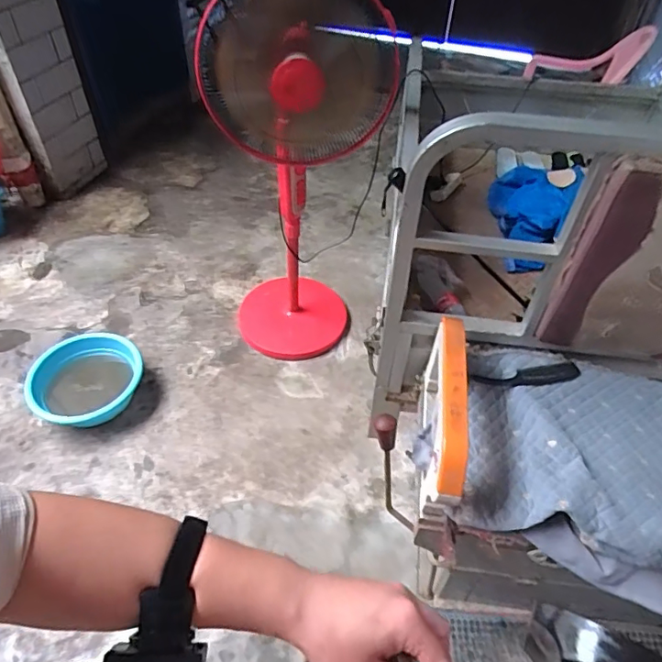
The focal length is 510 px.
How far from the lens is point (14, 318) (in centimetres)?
203.8

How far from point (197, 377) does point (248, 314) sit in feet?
1.144

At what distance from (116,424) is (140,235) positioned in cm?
105.1

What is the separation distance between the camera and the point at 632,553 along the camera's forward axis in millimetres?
798

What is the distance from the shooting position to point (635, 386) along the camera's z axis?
1005 mm

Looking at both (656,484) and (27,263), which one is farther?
(27,263)

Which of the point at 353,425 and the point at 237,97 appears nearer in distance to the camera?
the point at 237,97

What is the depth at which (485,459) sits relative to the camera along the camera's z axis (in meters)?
0.954

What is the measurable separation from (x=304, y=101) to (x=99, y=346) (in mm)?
1146

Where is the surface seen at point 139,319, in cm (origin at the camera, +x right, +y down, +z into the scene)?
(-77.2, -5.0, 207.5)

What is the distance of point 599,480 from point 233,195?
2.388 m

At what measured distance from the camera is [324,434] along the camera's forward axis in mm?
1772

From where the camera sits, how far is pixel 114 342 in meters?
1.855

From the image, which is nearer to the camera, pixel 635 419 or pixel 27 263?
pixel 635 419

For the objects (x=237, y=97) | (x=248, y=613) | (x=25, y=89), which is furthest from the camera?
(x=25, y=89)

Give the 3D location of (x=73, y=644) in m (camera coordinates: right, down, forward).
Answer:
(-0.640, 0.776, 1.325)

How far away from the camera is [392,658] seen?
1.301 feet

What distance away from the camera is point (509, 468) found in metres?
0.923

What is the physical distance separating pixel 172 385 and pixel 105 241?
0.975 metres

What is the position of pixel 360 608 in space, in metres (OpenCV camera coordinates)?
(0.022, 0.204, 0.391)

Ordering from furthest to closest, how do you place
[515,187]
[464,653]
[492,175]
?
1. [492,175]
2. [515,187]
3. [464,653]

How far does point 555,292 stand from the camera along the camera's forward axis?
90.3 cm

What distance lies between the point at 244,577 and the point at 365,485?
1.276 metres
